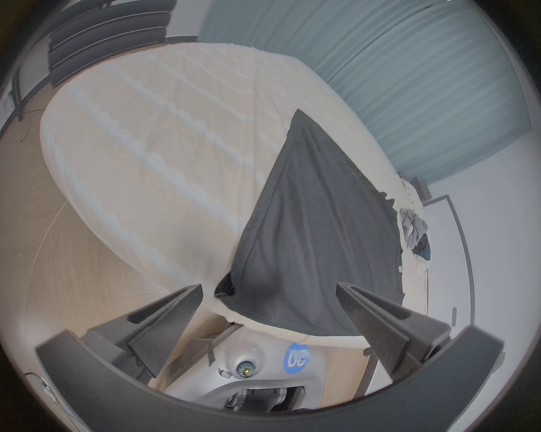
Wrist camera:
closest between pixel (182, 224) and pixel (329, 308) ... pixel (182, 224)
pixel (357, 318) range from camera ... 0.06 metres
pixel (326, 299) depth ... 0.20 metres
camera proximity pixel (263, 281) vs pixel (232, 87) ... pixel (263, 281)
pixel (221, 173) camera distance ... 0.16 metres
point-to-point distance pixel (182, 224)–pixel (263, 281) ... 0.11 metres
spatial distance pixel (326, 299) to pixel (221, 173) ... 0.23 metres
